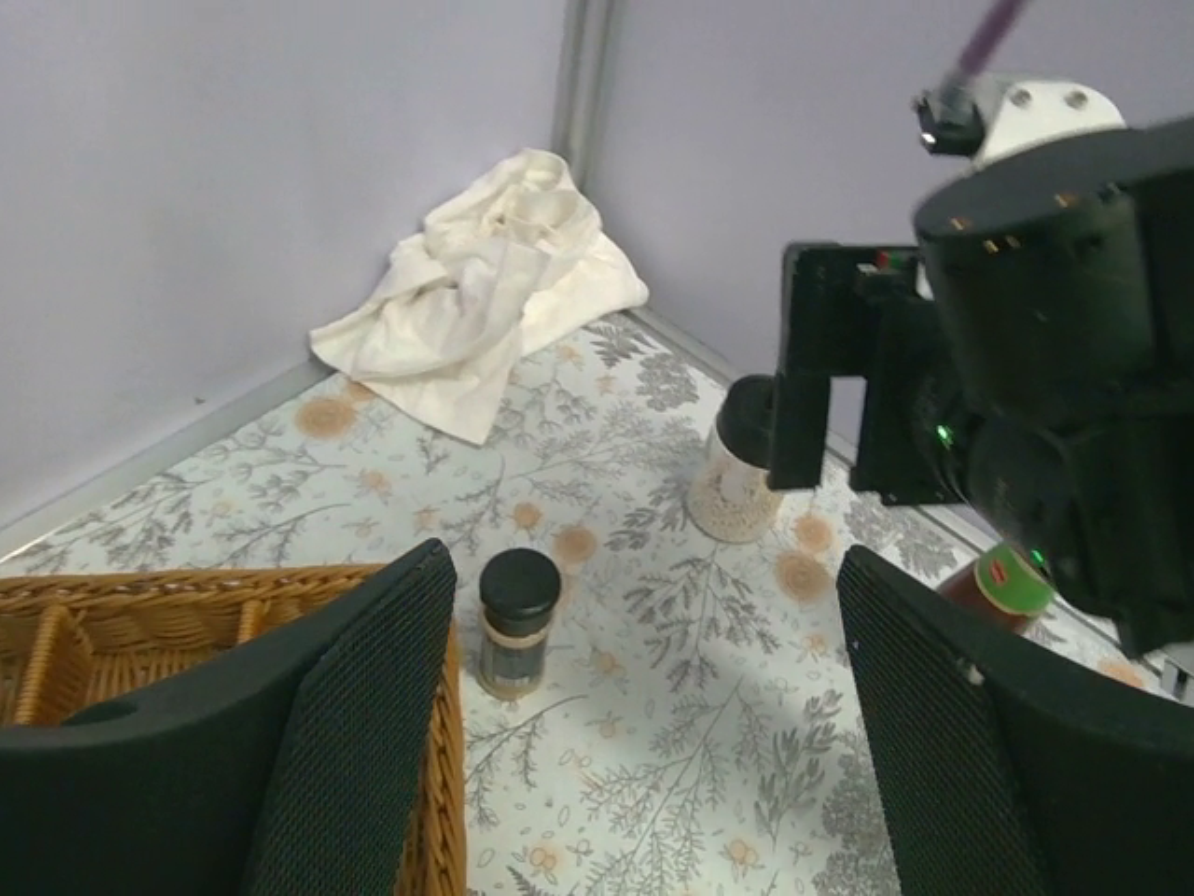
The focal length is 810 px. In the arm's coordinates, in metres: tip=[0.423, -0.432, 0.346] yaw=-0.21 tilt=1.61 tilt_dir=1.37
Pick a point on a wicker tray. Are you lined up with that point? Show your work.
Wicker tray: pixel (90, 605)
Spot straight below the gripper: below the image
Error right in the image ≈ -0.228 m
Error up in the image ≈ 0.125 m
Image right, in the arm's axes = (cos(yaw), sin(yaw)) = (cos(-0.21), sin(-0.21)) = (0.978, -0.208)
Image up, in the arm's axes = (-sin(yaw), cos(yaw)) = (0.208, 0.978)
Move = error right × image right + error up × image up = -0.228 × (0.978, -0.208) + 0.125 × (0.208, 0.978) = (-0.197, 0.170) m
Target = tip + move = (0.423, -0.432) + (-0.197, 0.170) = (0.226, -0.262) m
Distance to move = √((-0.197)² + 0.170²) = 0.260 m
Lined up (within 0.02 m)? 0.260 ≥ 0.02, so no
